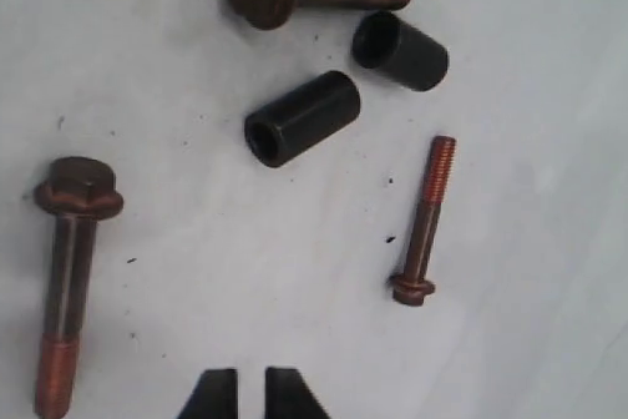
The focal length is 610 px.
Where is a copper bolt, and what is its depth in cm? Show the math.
Location: (411, 286)
Edges: (410, 304), (433, 139)
Size in pixels = √((433 − 410)² + (304 − 139)²) = 167 px
True size ≈ 7.2 cm
Distance from the camera = focal length × true size ÷ size in pixels = 610 × 7.2 ÷ 167 = 26.3 cm
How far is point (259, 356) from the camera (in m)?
0.23
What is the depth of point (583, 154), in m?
0.38
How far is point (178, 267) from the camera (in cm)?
18.9
